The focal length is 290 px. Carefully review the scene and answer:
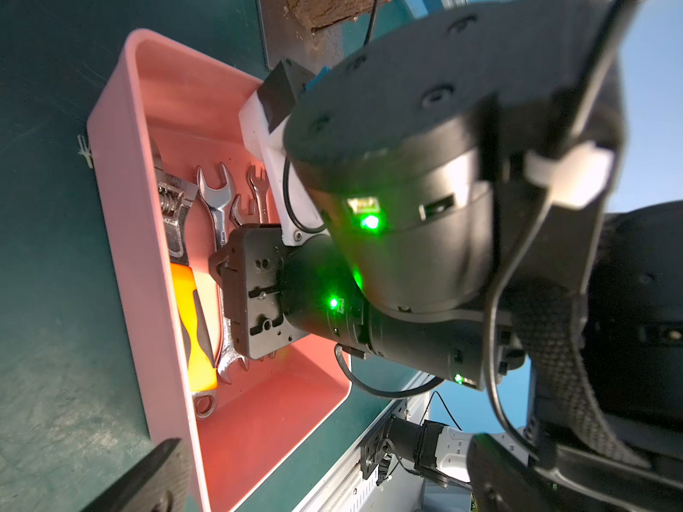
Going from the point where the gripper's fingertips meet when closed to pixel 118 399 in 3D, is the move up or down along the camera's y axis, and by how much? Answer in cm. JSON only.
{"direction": "down", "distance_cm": 3.5}

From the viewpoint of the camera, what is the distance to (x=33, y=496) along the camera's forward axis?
0.147 m

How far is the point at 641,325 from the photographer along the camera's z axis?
3.69 inches

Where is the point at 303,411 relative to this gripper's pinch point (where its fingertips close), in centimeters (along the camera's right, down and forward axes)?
(-3.0, 7.3, 14.9)

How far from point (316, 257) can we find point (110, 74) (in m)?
0.163

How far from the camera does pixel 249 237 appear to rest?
151mm

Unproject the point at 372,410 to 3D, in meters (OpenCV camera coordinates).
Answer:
(0.053, 0.255, 0.499)

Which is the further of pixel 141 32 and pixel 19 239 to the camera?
pixel 19 239

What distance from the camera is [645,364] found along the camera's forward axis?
0.297 ft

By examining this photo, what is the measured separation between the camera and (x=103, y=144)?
148mm

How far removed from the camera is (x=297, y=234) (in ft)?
0.534

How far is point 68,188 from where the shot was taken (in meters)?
0.156

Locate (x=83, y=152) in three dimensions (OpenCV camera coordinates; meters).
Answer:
(-0.148, -0.055, 0.161)

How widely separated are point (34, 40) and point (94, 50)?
25 millimetres

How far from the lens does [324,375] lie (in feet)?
0.912

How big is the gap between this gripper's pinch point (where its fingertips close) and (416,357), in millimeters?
48

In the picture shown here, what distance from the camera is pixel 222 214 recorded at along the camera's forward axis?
0.231 m

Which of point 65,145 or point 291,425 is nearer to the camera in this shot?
point 65,145

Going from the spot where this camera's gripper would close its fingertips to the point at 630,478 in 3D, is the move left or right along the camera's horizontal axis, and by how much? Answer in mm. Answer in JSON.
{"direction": "right", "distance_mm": 86}

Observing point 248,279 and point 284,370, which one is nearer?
point 248,279

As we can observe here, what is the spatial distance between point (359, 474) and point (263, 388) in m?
0.328

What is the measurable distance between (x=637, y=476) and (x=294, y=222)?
0.506 feet

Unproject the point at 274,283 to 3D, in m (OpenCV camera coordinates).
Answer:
(-0.039, 0.015, 0.162)

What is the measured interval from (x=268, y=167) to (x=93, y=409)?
0.176 m

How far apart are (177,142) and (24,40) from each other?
0.078 m

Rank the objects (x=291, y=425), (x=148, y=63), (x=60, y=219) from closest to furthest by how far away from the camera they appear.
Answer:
(x=148, y=63), (x=60, y=219), (x=291, y=425)

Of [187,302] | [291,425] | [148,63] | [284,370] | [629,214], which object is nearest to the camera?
[629,214]
